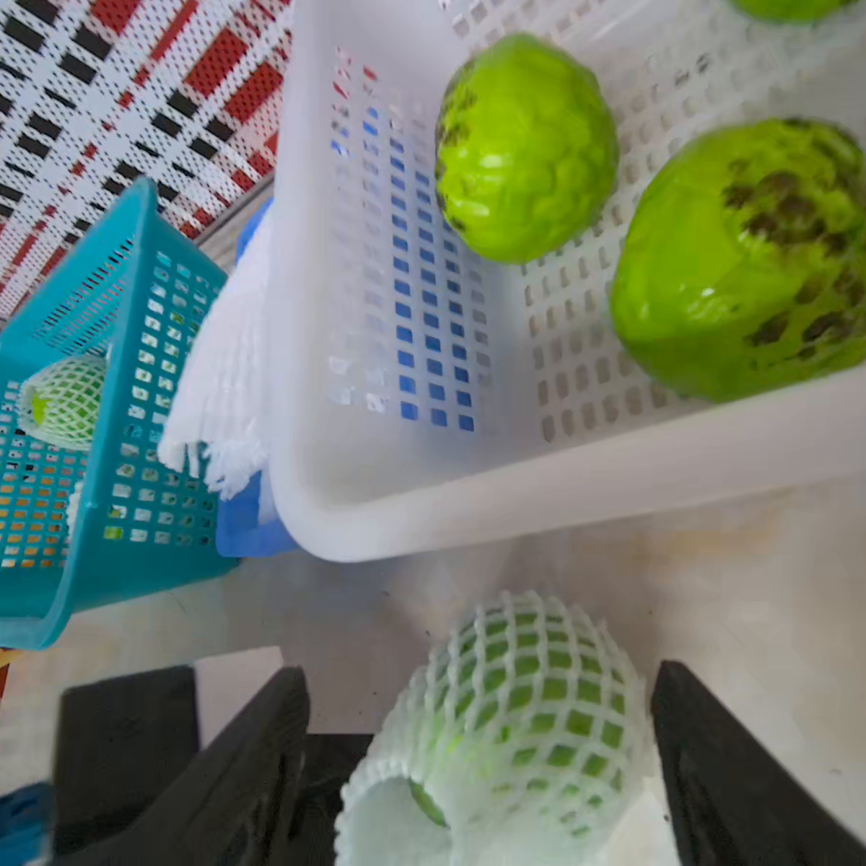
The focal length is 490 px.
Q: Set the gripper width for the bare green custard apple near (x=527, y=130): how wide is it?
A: Something like 0.069 m.
